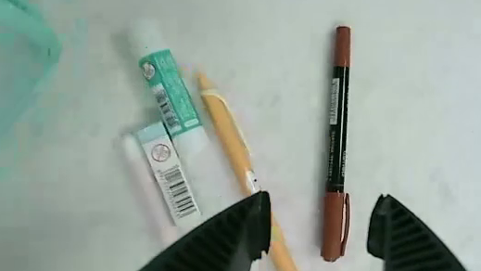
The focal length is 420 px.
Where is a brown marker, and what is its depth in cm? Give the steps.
Location: (336, 141)
Endpoints: (334, 261), (343, 26)
Size in pixels = sqrt((343 - 334)^2 + (261 - 26)^2) = 235 px
Actual size ≈ 14.8 cm
Depth = focal length * actual size / size in pixels = 420 * 14.8 / 235 = 26.5 cm
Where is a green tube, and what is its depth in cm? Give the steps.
Location: (169, 96)
Endpoints: (138, 20), (197, 153)
Size in pixels = sqrt((197 - 138)^2 + (153 - 20)^2) = 145 px
Actual size ≈ 9.1 cm
Depth = focal length * actual size / size in pixels = 420 * 9.1 / 145 = 26.4 cm
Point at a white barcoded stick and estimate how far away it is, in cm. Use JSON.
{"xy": [161, 178], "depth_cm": 25.6}
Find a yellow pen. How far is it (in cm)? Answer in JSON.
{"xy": [246, 182], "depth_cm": 25.9}
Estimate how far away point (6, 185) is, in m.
0.249
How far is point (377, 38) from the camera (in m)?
0.277
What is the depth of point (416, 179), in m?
0.274
